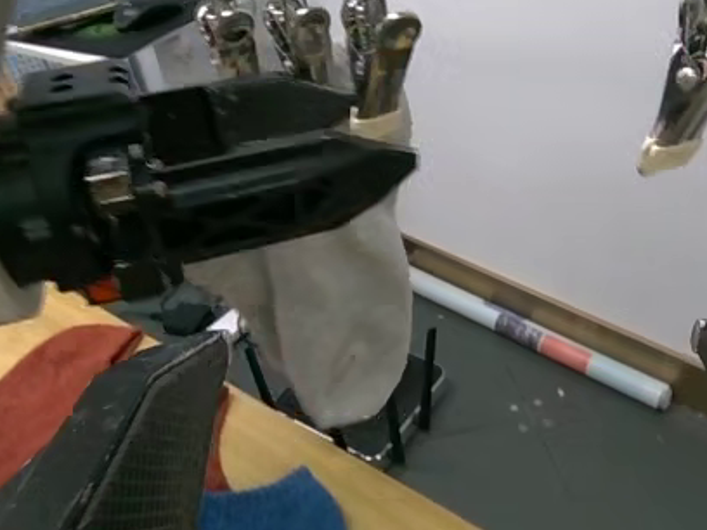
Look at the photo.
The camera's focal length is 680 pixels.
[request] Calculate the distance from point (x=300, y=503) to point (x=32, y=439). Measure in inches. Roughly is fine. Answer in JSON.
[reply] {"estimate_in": 6}
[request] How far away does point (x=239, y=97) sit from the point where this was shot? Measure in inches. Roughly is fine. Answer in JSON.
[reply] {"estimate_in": 8}
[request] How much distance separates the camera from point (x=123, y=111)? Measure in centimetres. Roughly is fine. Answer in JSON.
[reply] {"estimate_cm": 18}
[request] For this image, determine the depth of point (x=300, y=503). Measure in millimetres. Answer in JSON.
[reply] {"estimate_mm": 318}
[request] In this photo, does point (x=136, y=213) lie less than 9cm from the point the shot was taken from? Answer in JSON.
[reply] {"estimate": false}
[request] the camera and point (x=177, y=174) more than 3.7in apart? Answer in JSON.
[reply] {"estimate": true}
